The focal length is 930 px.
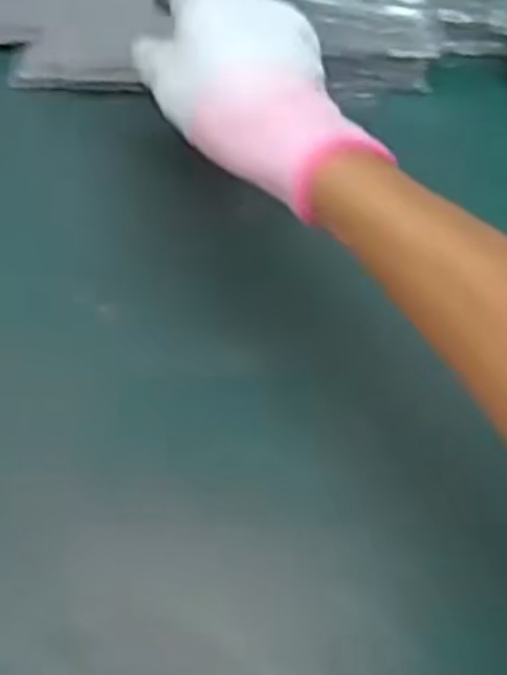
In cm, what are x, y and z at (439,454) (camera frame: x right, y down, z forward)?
(9.9, 6.2, 51.7)

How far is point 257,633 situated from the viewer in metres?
0.519

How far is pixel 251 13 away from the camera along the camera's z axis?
1.360ft

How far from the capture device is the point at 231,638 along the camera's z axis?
52.0 cm

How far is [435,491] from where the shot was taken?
0.516 m

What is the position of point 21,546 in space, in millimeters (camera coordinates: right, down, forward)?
(-128, 115, 509)

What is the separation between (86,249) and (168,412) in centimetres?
10.8

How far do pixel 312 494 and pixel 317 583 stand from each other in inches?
1.88

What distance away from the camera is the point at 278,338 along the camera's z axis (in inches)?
21.55

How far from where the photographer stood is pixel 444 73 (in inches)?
23.91

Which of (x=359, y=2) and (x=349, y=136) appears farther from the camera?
(x=359, y=2)

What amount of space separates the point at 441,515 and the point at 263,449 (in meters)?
0.103

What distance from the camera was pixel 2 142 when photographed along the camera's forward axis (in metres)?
0.544

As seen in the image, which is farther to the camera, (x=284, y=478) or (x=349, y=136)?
(x=284, y=478)

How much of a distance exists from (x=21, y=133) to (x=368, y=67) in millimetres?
222

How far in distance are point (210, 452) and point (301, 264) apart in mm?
122

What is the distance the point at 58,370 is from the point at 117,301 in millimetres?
53

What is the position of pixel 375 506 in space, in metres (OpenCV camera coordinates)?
(0.066, 0.092, 0.526)

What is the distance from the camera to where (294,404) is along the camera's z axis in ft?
1.787

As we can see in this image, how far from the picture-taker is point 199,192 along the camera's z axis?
21.69 inches

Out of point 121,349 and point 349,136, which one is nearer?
point 349,136
